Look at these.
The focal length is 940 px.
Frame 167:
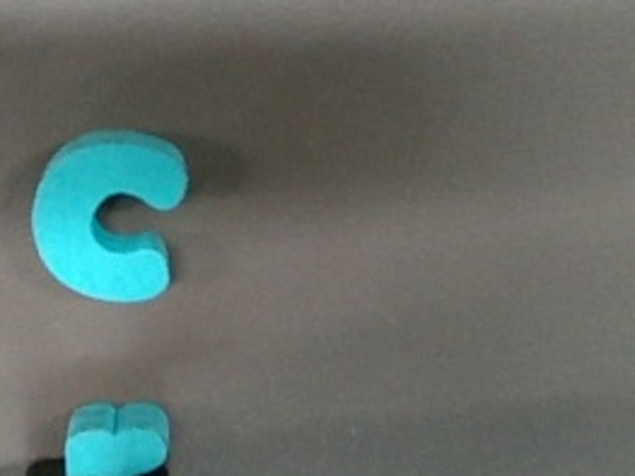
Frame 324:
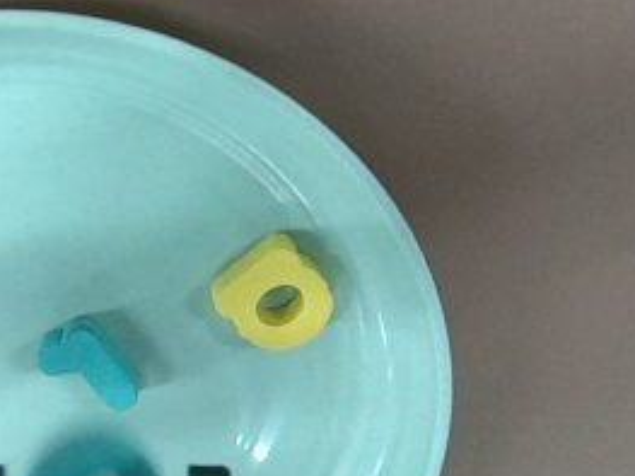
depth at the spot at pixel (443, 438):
23.2 centimeters
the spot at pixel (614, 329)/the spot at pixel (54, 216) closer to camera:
the spot at pixel (54, 216)
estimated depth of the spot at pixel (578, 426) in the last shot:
27.3 centimeters
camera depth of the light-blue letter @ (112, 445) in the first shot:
14.8 centimeters
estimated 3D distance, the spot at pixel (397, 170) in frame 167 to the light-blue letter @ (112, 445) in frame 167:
6.2 centimeters
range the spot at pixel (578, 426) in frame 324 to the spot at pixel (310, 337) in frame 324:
8.5 centimeters
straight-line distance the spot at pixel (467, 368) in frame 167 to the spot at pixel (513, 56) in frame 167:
5.1 centimeters
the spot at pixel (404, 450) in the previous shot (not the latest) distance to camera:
16.3 centimeters
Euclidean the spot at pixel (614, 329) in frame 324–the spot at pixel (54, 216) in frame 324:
14.8 centimeters
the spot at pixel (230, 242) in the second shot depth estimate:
22.4 centimeters
